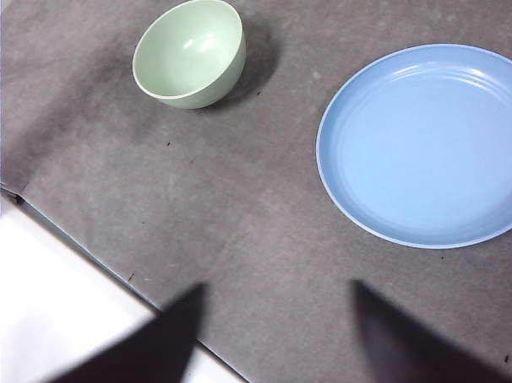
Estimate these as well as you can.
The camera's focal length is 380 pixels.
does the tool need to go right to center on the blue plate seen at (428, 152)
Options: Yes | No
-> Yes
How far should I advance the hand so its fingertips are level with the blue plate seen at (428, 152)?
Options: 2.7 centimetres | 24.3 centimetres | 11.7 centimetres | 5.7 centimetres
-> 24.3 centimetres
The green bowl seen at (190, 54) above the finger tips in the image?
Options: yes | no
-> yes
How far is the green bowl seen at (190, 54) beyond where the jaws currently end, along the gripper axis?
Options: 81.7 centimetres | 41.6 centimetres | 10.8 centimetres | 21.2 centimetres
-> 41.6 centimetres
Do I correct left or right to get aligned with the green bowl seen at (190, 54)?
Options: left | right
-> left
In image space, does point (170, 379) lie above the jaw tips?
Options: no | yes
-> no
